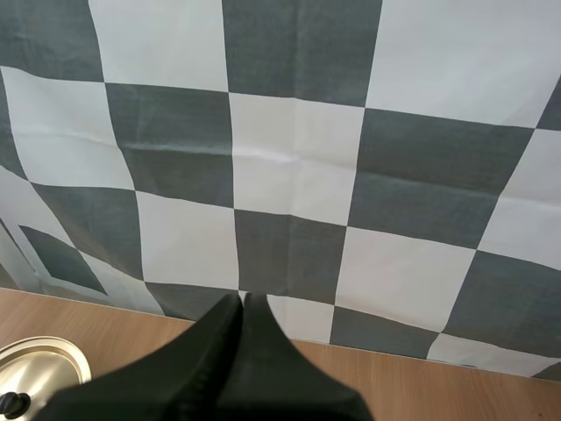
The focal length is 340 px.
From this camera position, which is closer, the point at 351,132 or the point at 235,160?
the point at 351,132

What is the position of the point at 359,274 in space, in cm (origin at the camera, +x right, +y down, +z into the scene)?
(10.9, 8.6, 48.1)

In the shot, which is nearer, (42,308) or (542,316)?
(542,316)

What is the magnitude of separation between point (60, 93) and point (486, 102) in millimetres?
490

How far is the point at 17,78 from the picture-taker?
42.8 cm

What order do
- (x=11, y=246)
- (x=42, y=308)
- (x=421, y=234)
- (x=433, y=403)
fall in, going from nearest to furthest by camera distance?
(x=421, y=234) < (x=433, y=403) < (x=42, y=308) < (x=11, y=246)

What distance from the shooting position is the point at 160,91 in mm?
403

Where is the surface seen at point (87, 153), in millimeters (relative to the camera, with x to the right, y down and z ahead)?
(-274, -84, 472)

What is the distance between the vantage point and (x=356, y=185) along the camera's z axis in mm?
410

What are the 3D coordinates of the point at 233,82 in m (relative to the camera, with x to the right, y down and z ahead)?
(-0.055, -0.147, 0.380)

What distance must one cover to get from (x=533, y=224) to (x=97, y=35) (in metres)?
0.530

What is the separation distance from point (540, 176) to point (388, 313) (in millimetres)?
269

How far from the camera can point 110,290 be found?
67.6 centimetres

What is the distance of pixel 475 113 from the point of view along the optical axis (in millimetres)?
325

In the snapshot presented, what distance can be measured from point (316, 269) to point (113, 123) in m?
0.341

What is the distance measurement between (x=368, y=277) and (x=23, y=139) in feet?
1.719

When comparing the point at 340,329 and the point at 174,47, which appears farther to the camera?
the point at 340,329

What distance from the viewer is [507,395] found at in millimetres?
504

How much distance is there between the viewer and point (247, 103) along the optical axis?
0.390 m

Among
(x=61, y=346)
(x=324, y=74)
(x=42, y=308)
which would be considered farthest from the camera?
(x=42, y=308)

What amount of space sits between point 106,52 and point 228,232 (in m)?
0.272

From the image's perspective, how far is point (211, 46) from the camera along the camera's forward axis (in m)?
0.363

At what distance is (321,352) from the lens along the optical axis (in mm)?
557
